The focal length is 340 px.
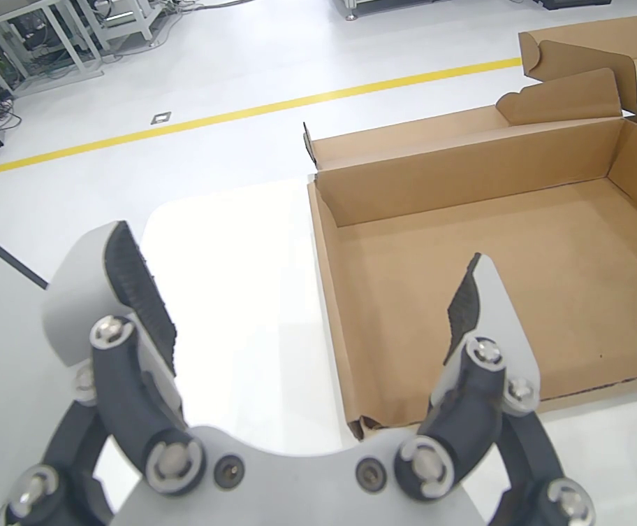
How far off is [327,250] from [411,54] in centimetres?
212.9

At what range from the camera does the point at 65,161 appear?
5.602 feet

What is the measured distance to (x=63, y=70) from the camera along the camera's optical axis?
2.469m

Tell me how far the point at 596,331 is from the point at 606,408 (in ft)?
0.183

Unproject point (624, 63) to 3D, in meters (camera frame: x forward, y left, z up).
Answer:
(0.313, -0.303, 0.195)

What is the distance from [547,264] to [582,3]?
2.928 meters

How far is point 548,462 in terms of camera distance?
7.5cm

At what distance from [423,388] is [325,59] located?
2.218 meters

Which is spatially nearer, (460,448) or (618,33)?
(460,448)

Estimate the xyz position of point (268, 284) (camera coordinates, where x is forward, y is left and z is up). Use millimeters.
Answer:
(331, 50, -21)

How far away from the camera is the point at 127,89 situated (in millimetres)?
2137

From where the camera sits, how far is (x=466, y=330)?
99 millimetres

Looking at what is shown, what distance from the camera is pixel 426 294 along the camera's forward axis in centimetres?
30.0

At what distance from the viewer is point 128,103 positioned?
2.000 meters

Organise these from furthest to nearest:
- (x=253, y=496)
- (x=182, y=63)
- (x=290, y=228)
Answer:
(x=182, y=63) → (x=290, y=228) → (x=253, y=496)

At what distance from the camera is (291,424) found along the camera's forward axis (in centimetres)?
25.4

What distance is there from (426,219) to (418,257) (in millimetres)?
51

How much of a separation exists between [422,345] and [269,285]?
0.487ft

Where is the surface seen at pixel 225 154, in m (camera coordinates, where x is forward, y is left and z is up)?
(1.551, 0.450, 0.520)

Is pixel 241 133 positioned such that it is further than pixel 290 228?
Yes

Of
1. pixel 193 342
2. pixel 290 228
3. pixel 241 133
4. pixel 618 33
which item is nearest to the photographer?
pixel 193 342

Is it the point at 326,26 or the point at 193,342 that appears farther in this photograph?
the point at 326,26

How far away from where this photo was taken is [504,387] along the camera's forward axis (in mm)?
78
